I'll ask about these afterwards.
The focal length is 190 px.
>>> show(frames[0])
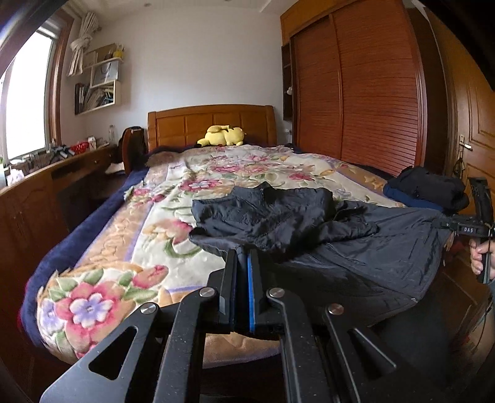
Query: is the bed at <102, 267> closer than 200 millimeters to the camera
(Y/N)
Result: N
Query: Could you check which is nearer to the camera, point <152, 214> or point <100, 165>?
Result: point <152, 214>
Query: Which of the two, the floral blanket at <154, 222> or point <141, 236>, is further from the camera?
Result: the floral blanket at <154, 222>
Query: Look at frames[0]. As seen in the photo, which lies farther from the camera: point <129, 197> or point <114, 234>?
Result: point <129, 197>
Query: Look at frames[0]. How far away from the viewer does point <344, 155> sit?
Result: about 1229 millimeters
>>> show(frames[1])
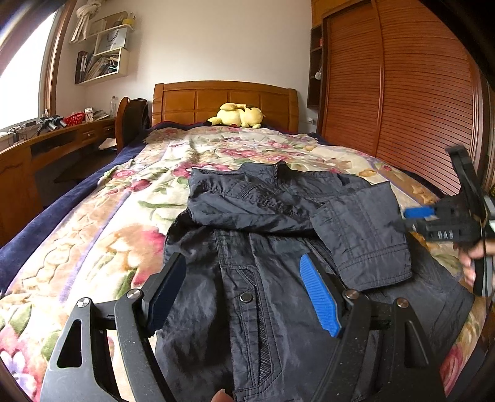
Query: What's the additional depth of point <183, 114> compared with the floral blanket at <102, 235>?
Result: about 1242 millimeters
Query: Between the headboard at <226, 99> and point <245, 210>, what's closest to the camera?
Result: point <245, 210>
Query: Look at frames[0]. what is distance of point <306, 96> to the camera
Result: about 1521 millimeters
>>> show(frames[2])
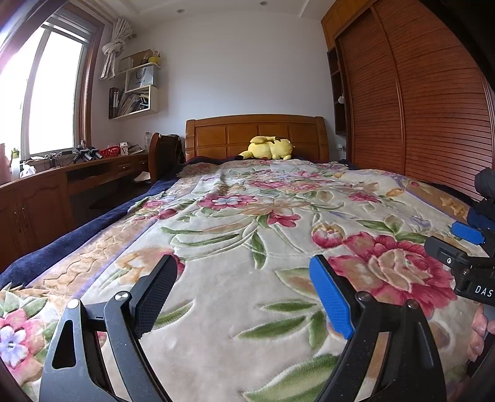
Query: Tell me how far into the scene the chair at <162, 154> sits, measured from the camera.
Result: about 1196 millimeters
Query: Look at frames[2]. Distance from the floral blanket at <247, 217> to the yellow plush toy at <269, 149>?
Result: about 1161 millimeters
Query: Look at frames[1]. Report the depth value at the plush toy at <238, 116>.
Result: about 1431 millimeters
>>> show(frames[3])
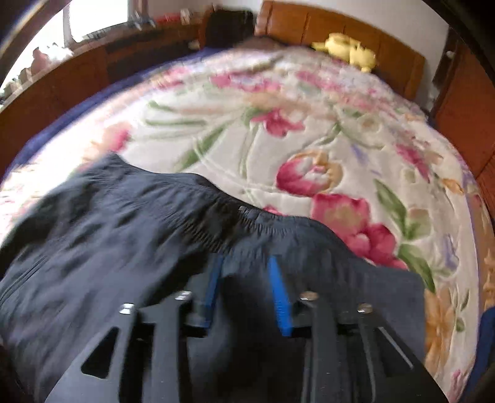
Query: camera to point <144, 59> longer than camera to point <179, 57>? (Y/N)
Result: N
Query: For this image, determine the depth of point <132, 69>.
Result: about 755 millimeters
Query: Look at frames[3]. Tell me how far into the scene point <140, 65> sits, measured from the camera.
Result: about 787 millimeters
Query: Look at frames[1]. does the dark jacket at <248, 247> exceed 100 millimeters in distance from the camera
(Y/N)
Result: Y
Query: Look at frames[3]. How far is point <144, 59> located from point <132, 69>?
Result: about 108 millimeters
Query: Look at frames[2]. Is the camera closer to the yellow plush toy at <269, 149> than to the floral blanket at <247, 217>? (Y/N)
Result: N
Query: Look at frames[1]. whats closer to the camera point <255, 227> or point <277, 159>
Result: point <255, 227>
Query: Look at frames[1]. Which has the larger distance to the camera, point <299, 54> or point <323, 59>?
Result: point <299, 54>
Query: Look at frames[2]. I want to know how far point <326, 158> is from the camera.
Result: about 1757 millimeters
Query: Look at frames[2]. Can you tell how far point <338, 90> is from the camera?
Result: about 1553 millimeters
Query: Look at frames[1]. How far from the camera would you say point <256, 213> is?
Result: about 330 millimeters
